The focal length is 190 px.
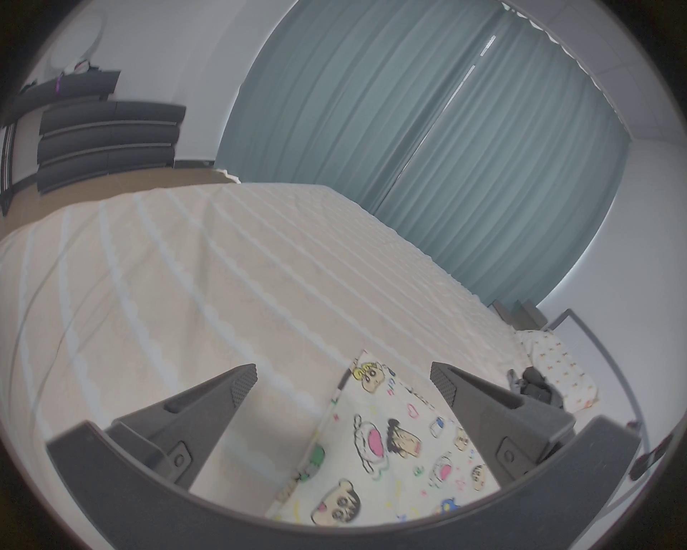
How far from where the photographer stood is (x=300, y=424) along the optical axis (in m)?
0.145

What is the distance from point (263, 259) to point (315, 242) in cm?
16.2

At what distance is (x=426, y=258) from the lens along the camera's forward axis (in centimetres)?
97.2

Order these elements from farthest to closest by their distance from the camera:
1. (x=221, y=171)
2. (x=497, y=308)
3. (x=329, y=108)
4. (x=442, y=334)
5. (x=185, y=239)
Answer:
(x=221, y=171), (x=497, y=308), (x=329, y=108), (x=442, y=334), (x=185, y=239)

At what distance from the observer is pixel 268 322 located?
21.8 centimetres

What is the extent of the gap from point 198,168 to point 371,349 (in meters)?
2.260

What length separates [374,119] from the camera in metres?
1.027

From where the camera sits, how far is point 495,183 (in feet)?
3.136

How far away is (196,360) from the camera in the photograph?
0.452 ft

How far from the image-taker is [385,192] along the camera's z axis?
121.8cm

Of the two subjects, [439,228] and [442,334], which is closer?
[442,334]

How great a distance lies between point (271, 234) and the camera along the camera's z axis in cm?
37.0

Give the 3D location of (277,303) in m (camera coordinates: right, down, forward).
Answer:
(-0.089, 0.040, 0.248)

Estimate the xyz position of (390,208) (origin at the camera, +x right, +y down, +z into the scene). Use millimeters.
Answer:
(342, -470, 1252)

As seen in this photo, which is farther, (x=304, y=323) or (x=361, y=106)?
(x=361, y=106)

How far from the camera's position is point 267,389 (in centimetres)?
15.7

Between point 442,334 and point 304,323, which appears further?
point 442,334

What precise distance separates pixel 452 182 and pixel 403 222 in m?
0.445

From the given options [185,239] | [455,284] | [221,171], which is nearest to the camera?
[185,239]

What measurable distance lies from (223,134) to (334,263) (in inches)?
79.03

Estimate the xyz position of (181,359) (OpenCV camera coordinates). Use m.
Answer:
(-0.150, 0.079, 0.129)

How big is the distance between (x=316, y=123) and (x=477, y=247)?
4.924 ft

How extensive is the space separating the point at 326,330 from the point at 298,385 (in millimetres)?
93
